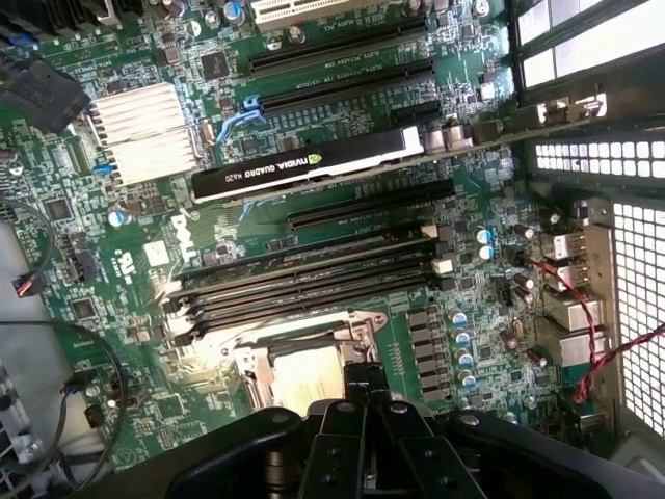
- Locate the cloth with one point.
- Cloth not visible
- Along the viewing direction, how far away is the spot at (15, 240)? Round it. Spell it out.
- Twenty-four centimetres
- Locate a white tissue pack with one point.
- Not visible
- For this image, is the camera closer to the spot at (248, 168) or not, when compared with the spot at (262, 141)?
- Yes
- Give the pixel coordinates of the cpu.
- (302, 375)
